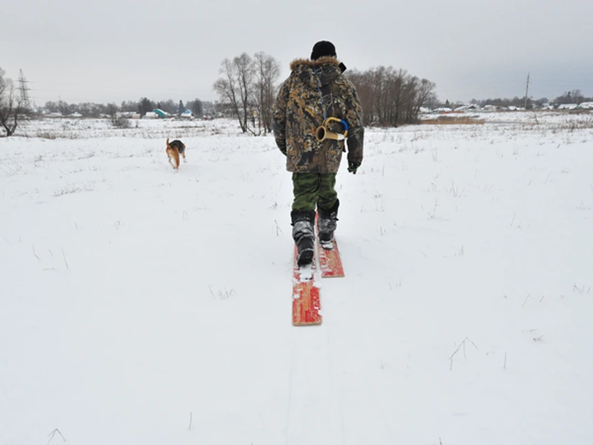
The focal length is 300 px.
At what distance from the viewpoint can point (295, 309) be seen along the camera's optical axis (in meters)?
2.52

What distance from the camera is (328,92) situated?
3.02 meters

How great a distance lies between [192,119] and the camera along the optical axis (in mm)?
75441

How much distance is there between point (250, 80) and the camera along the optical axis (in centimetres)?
3427

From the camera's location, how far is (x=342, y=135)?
3042 mm

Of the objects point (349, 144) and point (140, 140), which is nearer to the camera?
point (349, 144)

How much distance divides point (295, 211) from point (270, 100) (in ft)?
104

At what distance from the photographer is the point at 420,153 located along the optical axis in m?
9.86

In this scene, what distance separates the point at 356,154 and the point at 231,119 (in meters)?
69.0

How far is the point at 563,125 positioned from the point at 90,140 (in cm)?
3280

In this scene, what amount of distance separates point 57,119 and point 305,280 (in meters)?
95.0

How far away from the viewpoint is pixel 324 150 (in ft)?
10.2

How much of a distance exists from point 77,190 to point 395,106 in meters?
48.7

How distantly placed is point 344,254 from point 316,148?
1259 mm

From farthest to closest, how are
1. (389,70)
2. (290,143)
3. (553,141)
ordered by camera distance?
(389,70)
(553,141)
(290,143)

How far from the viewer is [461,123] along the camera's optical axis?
39793mm

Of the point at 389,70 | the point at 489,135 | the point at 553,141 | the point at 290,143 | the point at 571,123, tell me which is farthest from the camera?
the point at 389,70

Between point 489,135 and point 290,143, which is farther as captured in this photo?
point 489,135

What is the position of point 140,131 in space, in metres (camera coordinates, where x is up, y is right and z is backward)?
(10.87, -18.69, -36.87)

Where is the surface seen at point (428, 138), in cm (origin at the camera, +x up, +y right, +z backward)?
(462, 726, -1643)

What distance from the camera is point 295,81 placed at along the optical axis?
3054 mm

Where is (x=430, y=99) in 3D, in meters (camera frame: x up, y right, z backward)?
(31.84, 34.96, -77.89)

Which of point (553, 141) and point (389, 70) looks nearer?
point (553, 141)
